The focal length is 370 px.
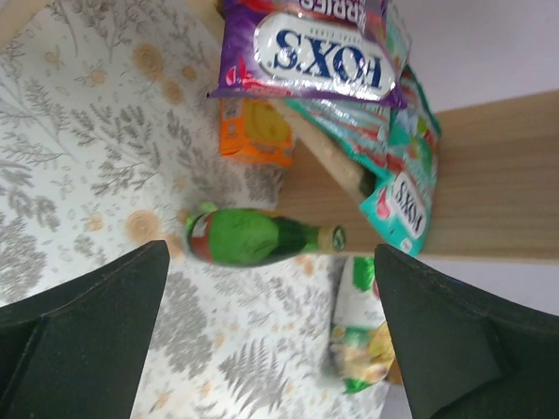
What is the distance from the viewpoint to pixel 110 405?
9.9 cm

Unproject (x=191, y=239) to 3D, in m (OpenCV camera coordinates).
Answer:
(-0.101, 0.035, 0.424)

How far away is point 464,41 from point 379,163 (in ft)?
1.11

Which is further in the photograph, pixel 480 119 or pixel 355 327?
pixel 355 327

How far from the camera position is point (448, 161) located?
1.423 ft

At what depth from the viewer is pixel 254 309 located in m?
0.52

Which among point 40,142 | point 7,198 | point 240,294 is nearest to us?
point 7,198

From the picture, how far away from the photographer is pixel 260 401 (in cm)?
52.2

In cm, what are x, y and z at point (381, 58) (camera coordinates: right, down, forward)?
(6.2, -9.2, 22.4)

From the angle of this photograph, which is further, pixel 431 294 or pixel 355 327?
pixel 355 327

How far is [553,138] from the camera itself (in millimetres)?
378

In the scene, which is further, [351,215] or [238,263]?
[351,215]

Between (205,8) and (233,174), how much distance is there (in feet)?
1.02

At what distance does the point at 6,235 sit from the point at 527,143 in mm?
502

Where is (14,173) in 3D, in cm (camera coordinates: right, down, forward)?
(-21.8, -2.9, 29.6)

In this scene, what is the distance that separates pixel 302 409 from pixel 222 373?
0.21 metres

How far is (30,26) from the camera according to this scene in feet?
1.01

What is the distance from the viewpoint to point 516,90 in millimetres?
539

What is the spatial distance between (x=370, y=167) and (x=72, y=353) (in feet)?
0.81

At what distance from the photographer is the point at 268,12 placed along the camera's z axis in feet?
0.61

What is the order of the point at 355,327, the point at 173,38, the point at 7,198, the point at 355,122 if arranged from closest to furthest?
the point at 355,122, the point at 7,198, the point at 173,38, the point at 355,327

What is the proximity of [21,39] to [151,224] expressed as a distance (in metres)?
0.20

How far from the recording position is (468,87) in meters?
0.56
